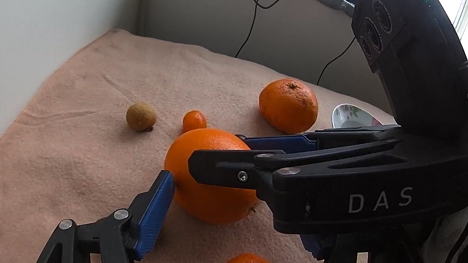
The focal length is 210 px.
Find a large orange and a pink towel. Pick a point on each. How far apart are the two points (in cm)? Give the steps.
Large orange: pixel (287, 104), depth ~ 21.7 cm
Pink towel: pixel (69, 157), depth ~ 13.6 cm
Difference across the image ~ 20.8 cm
Depth difference = 21.7 - 13.6 = 8.1 cm
Straight-line distance = sqrt(difference across the image**2 + depth difference**2) = sqrt(20.8**2 + 8.1**2) = 22.3 cm
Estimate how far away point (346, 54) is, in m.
0.48
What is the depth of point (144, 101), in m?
0.22
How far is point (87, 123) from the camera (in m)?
0.17
